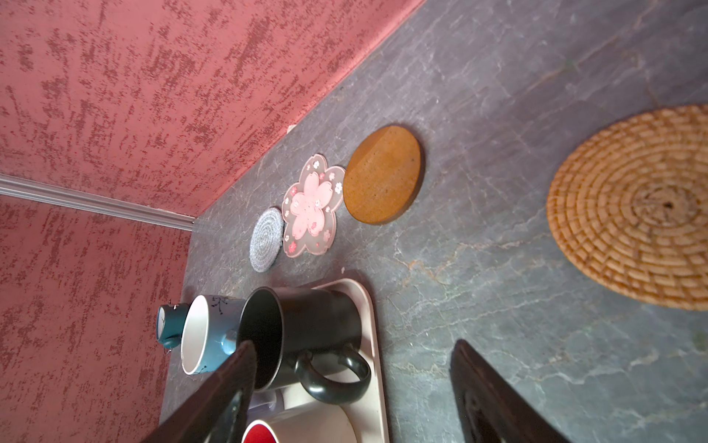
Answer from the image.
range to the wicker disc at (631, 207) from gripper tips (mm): 186
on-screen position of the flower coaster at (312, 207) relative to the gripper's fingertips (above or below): above
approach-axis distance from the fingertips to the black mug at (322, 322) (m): 0.101
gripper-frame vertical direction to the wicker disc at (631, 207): up
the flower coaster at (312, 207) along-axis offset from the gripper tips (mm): 277
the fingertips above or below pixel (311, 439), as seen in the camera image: above
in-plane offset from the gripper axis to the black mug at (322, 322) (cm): left by 2.7; down by 9.5
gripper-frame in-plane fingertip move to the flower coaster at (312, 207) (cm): left by 5.9; down by 6.7
